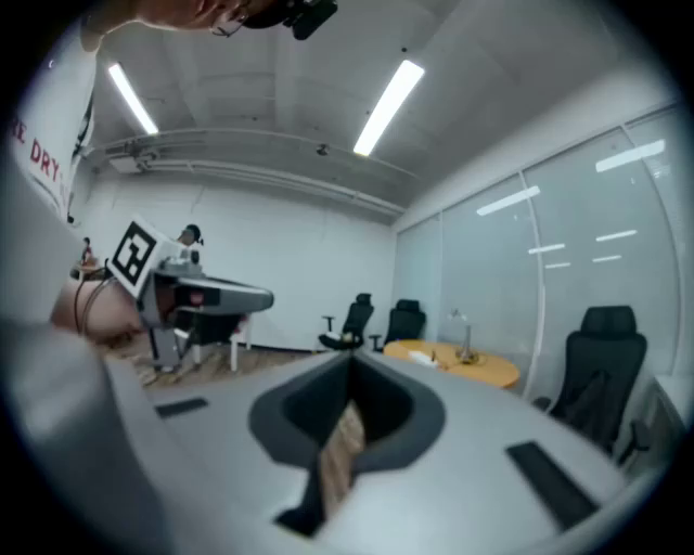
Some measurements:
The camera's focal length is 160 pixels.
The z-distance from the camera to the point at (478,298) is 1.35 meters.
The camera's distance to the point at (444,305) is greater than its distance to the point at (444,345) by 0.37 meters.
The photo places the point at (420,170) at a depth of 2.47 meters.
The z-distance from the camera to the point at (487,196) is 1.32 meters.
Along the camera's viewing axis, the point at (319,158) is 2.60 meters out.
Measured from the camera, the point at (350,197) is 2.58 meters away.
